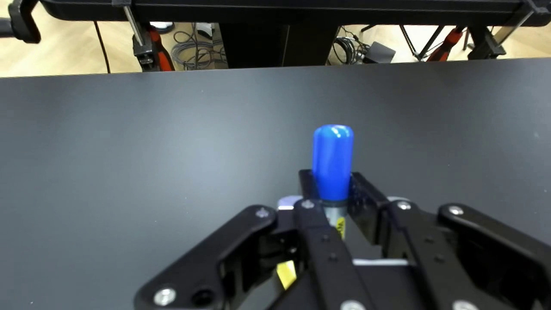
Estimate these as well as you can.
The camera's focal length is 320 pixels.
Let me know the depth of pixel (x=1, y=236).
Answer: Approx. 26.8 centimetres
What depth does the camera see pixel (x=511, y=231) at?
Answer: Approx. 11.0 centimetres
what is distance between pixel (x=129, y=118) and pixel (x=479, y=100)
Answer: Approx. 41.1 centimetres
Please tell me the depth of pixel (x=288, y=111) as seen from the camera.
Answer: Approx. 35.5 centimetres
